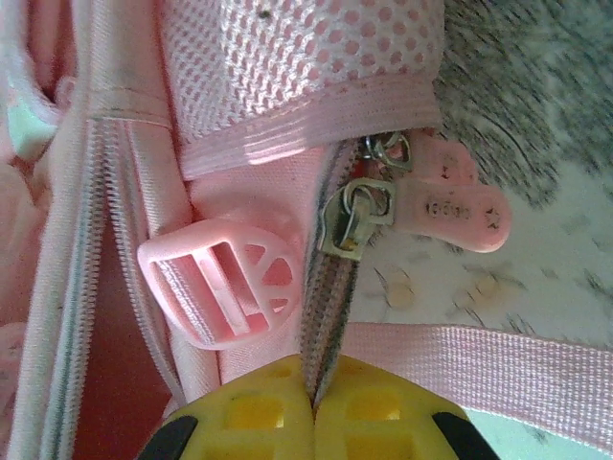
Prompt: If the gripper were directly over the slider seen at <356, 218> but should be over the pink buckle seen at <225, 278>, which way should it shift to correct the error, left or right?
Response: left

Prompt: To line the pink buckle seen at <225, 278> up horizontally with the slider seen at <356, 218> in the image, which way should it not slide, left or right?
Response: left

